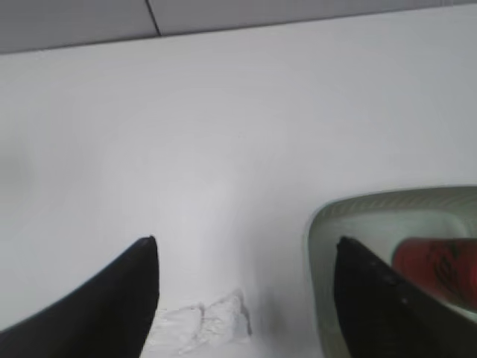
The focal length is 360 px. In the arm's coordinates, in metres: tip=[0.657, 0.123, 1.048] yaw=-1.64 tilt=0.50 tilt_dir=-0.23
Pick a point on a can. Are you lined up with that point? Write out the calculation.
Can: pixel (436, 257)
Where the gripper would land: (221, 234)
Error right in the image ~ 0.189 m
Error up in the image ~ -0.016 m
Image right, in the arm's axes = (cos(yaw), sin(yaw)) = (cos(-1.64), sin(-1.64)) = (-0.069, -0.998)
Image up, in the arm's axes = (-sin(yaw), cos(yaw)) = (0.998, -0.069)
Move = error right * image right + error up * image up = 0.189 * (-0.069, -0.998) + (-0.016) * (0.998, -0.069) = (-0.029, -0.188) m
Target = tip + move = (0.657, 0.123) + (-0.029, -0.188) = (0.628, -0.065) m
Length of the move = sqrt((-0.029)**2 + (-0.188)**2) = 0.190 m
Lined up (within 0.02 m)? 0.190 >= 0.02, so no
